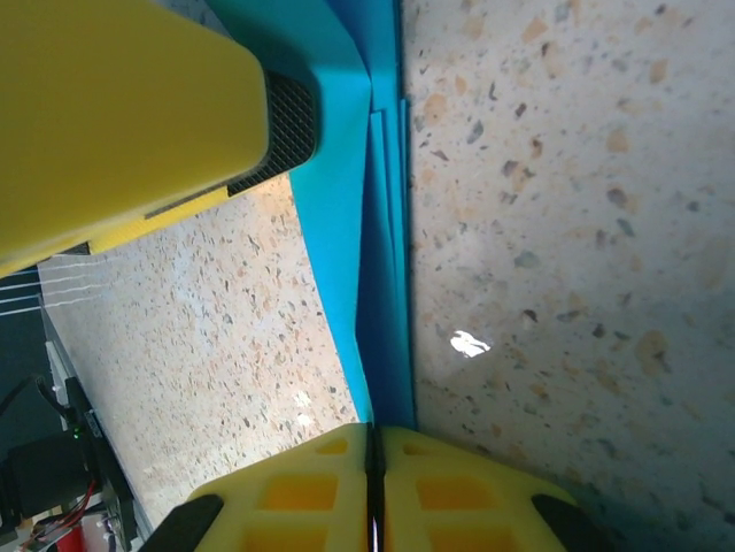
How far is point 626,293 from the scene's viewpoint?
5.6 centimetres

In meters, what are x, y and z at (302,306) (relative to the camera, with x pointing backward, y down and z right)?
(-0.113, 0.006, -0.017)

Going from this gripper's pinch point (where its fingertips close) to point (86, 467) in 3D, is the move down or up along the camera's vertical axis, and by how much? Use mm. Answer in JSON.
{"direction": "down", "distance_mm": 134}

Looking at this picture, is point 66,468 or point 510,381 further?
point 66,468

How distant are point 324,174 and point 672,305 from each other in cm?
6.6

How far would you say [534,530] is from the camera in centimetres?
5.5

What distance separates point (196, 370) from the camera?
18.3 cm

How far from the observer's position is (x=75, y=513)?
0.39 meters

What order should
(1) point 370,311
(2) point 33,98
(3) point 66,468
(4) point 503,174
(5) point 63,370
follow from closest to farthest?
(2) point 33,98
(4) point 503,174
(1) point 370,311
(3) point 66,468
(5) point 63,370

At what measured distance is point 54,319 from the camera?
1.771 feet

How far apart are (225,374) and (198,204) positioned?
0.259 ft

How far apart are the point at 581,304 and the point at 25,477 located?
482mm

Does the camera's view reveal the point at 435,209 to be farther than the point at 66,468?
No

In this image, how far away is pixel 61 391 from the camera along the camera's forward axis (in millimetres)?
590

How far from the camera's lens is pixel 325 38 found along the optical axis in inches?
3.26

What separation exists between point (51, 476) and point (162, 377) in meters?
0.27

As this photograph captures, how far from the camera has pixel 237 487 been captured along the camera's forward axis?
6.5cm

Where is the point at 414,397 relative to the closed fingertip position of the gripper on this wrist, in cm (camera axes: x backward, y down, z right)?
(0.4, -1.2, 0.7)

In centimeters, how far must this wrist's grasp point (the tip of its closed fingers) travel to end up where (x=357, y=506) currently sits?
3.3

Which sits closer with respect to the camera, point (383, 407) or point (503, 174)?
point (503, 174)

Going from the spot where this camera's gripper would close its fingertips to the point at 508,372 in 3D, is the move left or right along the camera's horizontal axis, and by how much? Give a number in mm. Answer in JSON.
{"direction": "right", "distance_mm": 21}

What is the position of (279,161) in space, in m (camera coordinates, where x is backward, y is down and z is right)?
(-0.096, -0.025, -0.019)

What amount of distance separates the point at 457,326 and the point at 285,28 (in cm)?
6.6

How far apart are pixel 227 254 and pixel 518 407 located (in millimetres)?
101

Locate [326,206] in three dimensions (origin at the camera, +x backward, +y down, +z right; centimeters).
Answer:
(-9.5, -1.6, -0.9)

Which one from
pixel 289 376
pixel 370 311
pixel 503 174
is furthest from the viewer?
pixel 289 376

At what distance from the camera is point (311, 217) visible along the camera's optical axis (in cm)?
10.0
